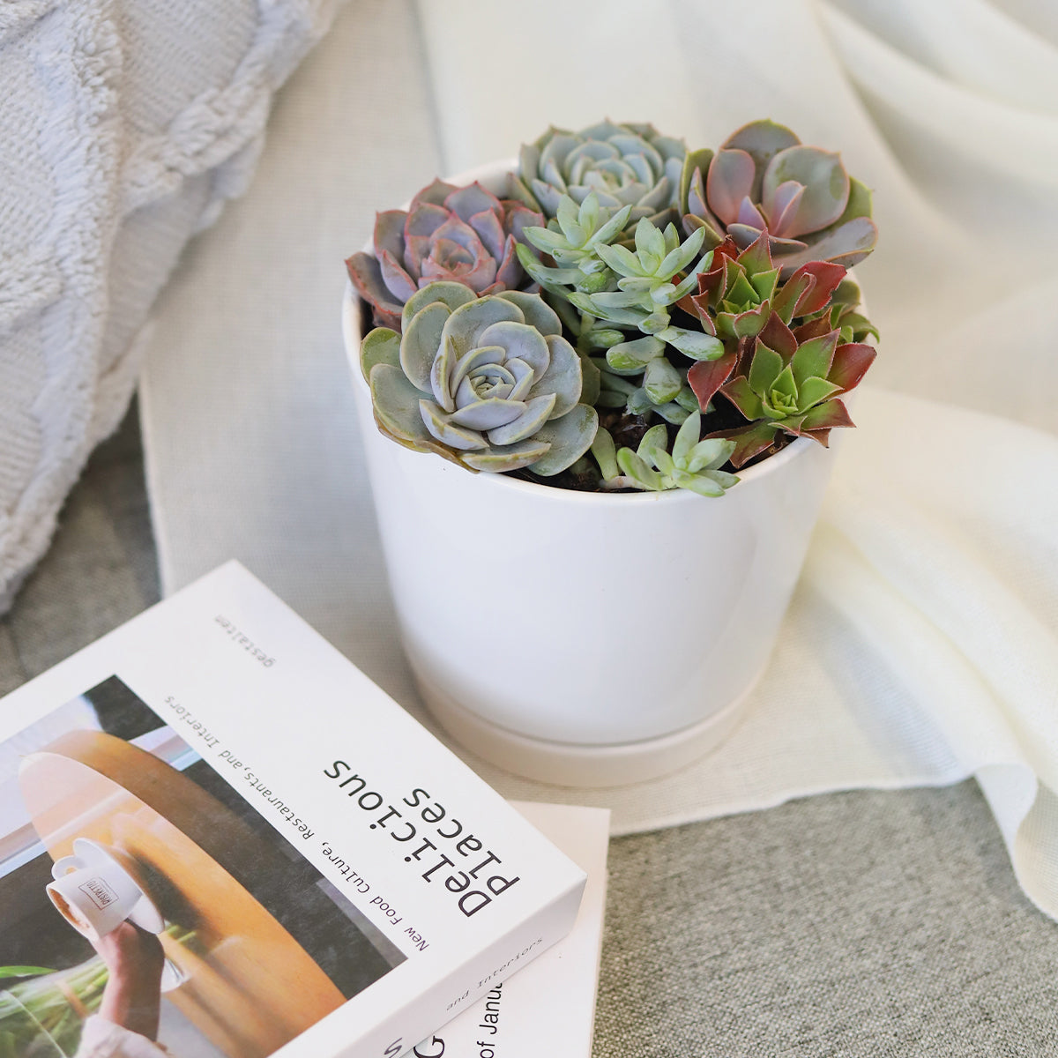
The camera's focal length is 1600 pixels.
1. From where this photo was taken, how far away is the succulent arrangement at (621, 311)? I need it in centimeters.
54.1
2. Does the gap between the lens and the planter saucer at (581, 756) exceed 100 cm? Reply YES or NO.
NO
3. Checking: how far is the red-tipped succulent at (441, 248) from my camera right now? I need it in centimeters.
56.9
